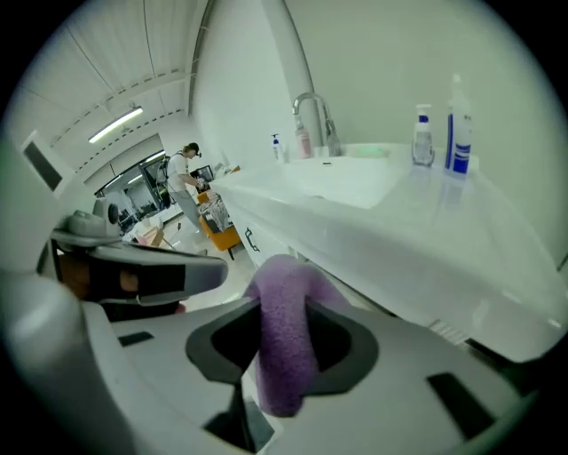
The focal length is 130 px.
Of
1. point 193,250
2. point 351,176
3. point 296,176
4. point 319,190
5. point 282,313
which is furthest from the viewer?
point 193,250

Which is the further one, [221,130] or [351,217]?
[221,130]

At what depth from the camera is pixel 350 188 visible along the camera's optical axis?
0.427m

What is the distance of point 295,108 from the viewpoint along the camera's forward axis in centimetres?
38.2

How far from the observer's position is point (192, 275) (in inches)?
3.25

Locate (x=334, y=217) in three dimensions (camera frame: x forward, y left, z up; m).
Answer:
(0.101, -0.038, 0.009)

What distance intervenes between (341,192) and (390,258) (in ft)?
1.421

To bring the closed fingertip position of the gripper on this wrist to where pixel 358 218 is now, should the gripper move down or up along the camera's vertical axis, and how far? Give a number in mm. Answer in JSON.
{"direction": "up", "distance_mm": 61}

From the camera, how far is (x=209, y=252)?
1520 millimetres

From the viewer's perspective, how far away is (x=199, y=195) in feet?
7.112

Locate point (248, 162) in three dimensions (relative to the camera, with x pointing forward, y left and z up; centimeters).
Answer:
(127.6, 37.8, 69.1)

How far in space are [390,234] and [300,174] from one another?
59.3cm

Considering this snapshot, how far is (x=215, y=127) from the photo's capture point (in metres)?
1.575

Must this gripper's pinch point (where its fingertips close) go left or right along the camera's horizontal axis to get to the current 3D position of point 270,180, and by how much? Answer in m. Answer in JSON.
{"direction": "left", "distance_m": 0.068}

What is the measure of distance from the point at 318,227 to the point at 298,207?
0.028 m

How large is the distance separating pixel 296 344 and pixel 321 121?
0.944m

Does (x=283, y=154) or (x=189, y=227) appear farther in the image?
(x=189, y=227)

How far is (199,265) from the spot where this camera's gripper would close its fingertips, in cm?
6.5

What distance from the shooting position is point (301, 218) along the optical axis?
137 millimetres

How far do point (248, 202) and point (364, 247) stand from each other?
0.720ft

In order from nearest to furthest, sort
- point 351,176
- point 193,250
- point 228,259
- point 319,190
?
point 351,176
point 319,190
point 228,259
point 193,250

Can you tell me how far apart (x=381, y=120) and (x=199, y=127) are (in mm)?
3622

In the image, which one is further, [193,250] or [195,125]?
[195,125]

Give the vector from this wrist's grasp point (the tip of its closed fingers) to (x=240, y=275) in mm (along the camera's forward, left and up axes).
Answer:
(1028, 401, -359)

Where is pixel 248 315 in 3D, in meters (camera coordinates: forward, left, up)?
(0.076, 0.024, -0.055)

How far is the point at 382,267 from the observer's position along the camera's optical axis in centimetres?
8.2

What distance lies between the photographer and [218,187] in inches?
18.71
